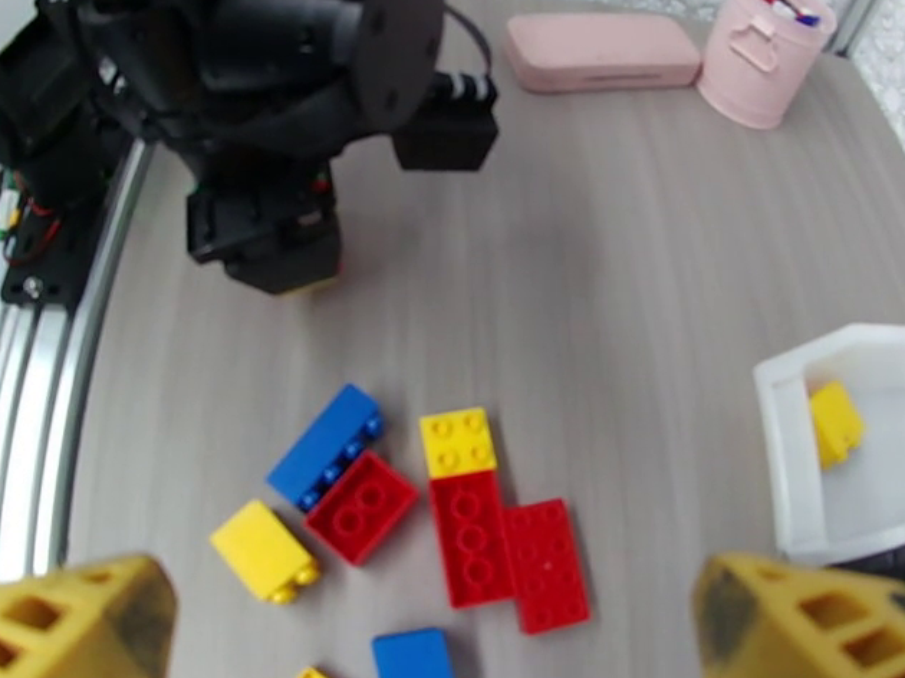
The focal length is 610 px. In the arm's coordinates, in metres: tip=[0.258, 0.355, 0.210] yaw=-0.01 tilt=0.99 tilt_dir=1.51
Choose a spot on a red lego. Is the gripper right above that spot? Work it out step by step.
Red lego: at (368, 499)
Where the gripper would land: (421, 607)
Error right in the picture ≈ -0.026 m
Error up in the picture ≈ 0.053 m
Picture right, in the arm's axes = (cos(yaw), sin(yaw)) = (cos(-0.01), sin(-0.01)) = (1.000, -0.010)
Picture up, in the arm's axes = (-sin(yaw), cos(yaw)) = (0.010, 1.000)
Move = error right · picture right + error up · picture up = -0.026 · (1.000, -0.010) + 0.053 · (0.010, 1.000) = (-0.025, 0.053) m
Target = tip + move = (0.258, 0.355) + (-0.025, 0.053) = (0.233, 0.408) m
Length of the move = √((-0.025)² + 0.053²) = 0.059 m
Lined up (within 0.02 m)? 0.059 ≥ 0.02, so no
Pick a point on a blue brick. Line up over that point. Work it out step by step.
Blue brick: at (348, 425)
Where the gripper would land: (421, 607)
Error right in the picture ≈ -0.036 m
Error up in the picture ≈ 0.086 m
Picture right, in the arm's axes = (cos(yaw), sin(yaw)) = (cos(-0.01), sin(-0.01)) = (1.000, -0.010)
Picture up, in the arm's axes = (-sin(yaw), cos(yaw)) = (0.010, 1.000)
Move = error right · picture right + error up · picture up = -0.036 · (1.000, -0.010) + 0.086 · (0.010, 1.000) = (-0.035, 0.086) m
Target = tip + move = (0.258, 0.355) + (-0.035, 0.086) = (0.223, 0.441) m
Length of the move = √((-0.035)² + 0.086²) = 0.093 m
Already lined up (within 0.02 m)? 0.093 ≥ 0.02, so no
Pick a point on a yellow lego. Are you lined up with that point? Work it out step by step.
Yellow lego: at (253, 540)
Where the gripper would land: (421, 607)
Error right in the picture ≈ -0.077 m
Error up in the picture ≈ 0.027 m
Picture right, in the arm's axes = (cos(yaw), sin(yaw)) = (cos(-0.01), sin(-0.01)) = (1.000, -0.010)
Picture up, in the arm's axes = (-sin(yaw), cos(yaw)) = (0.010, 1.000)
Move = error right · picture right + error up · picture up = -0.077 · (1.000, -0.010) + 0.027 · (0.010, 1.000) = (-0.077, 0.028) m
Target = tip + move = (0.258, 0.355) + (-0.077, 0.028) = (0.181, 0.383) m
Length of the move = √((-0.077)² + 0.028²) = 0.082 m
Lined up (within 0.02 m)? 0.082 ≥ 0.02, so no
